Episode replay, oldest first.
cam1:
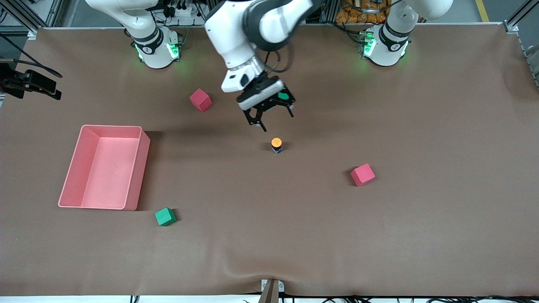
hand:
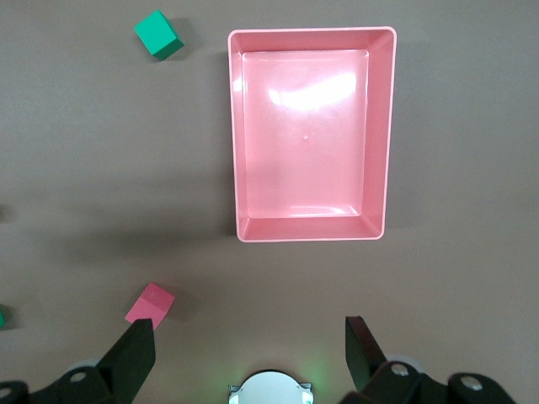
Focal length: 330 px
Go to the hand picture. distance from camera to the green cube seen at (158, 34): 0.51 m.
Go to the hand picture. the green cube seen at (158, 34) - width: 0.05 m.
